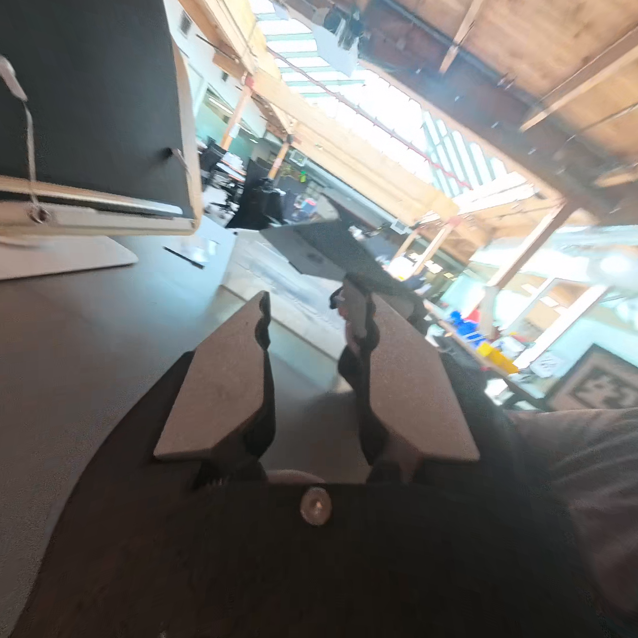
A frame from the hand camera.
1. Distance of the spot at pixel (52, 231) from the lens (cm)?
20 centimetres
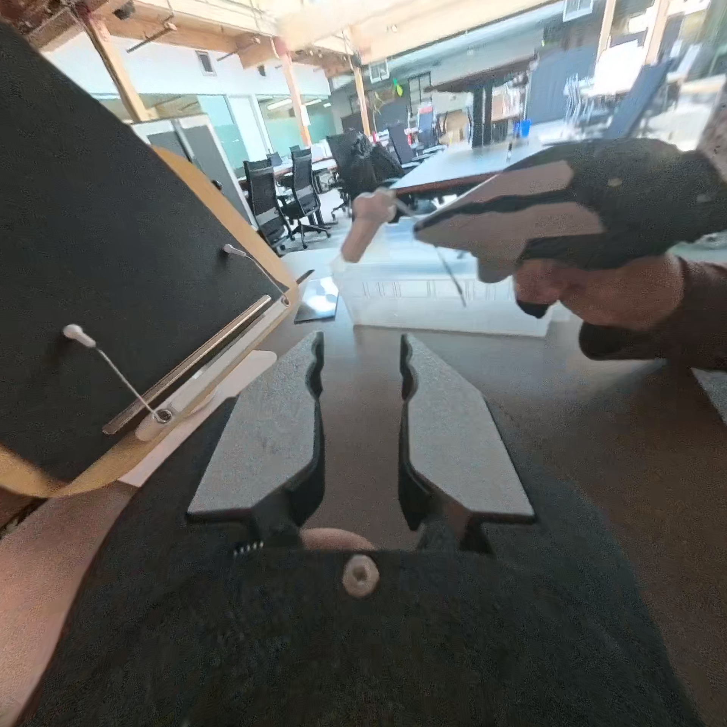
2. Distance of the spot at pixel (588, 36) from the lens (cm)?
439 centimetres
